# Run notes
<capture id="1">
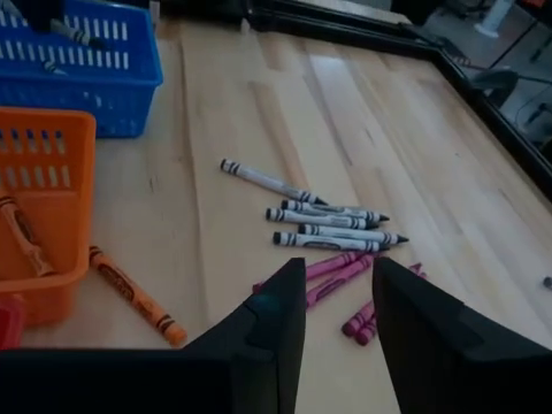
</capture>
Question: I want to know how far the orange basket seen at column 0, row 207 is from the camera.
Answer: 22.5 centimetres

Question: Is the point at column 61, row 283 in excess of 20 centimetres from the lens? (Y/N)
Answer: N

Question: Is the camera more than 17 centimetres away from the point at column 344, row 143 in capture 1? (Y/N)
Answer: Y

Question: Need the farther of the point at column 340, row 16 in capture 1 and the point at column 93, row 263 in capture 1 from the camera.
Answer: the point at column 340, row 16 in capture 1

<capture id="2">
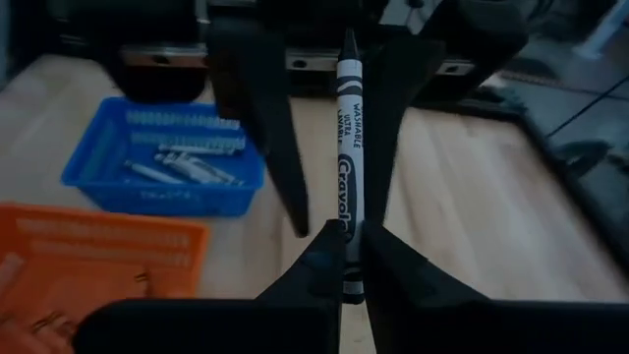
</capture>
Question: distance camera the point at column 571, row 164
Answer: 47.2 centimetres

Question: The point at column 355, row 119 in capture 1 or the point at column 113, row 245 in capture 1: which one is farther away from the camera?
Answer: the point at column 355, row 119 in capture 1

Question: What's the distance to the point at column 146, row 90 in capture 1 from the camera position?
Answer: 26.4 centimetres

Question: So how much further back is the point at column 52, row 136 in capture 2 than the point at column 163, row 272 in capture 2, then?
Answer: 7.5 centimetres

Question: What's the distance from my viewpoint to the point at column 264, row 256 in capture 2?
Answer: 29.2 centimetres

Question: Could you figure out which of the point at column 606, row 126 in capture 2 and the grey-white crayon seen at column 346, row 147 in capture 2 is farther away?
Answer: the point at column 606, row 126 in capture 2

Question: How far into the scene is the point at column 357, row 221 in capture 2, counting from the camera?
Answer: 10.2 centimetres

